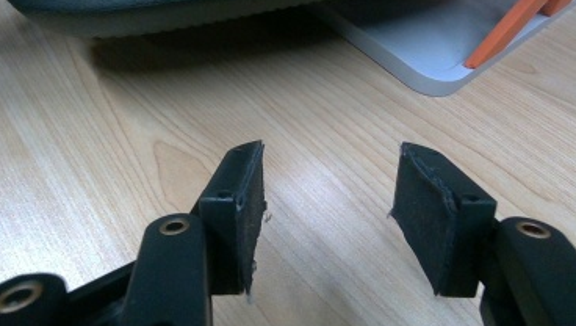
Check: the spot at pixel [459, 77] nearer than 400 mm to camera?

Yes

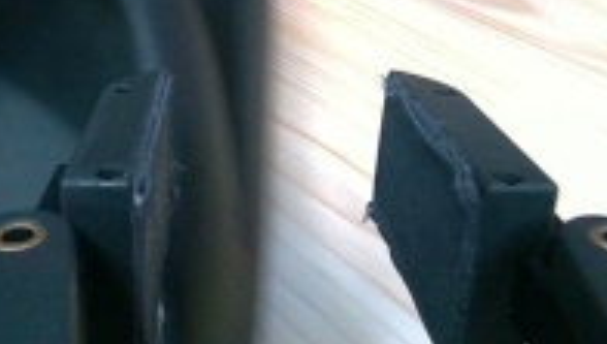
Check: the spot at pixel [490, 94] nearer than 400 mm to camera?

Yes

